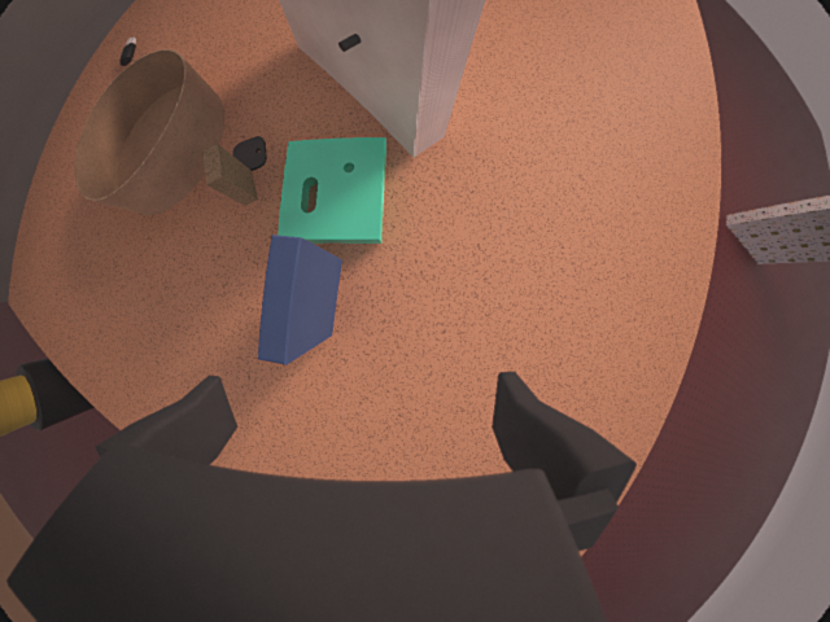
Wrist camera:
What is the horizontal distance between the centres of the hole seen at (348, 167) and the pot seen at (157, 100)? 0.18 m.
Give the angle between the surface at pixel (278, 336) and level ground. 0°.
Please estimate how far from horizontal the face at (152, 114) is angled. 1°.
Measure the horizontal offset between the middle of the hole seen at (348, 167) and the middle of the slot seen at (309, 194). 0.03 m.
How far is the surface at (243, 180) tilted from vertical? 0°.
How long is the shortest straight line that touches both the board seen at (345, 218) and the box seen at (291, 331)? 0.01 m.
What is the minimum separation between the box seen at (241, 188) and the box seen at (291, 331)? 0.07 m.
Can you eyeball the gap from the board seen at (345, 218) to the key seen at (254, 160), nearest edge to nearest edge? 0.02 m.
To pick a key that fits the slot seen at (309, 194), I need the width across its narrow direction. 0.01 m.
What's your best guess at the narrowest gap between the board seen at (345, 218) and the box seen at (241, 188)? 0.02 m.
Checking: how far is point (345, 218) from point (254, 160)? 0.09 m.
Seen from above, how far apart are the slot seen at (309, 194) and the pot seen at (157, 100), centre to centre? 0.16 m.
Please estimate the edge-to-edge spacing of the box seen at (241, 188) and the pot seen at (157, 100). 0.03 m.
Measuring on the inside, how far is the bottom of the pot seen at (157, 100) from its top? 0.05 m.
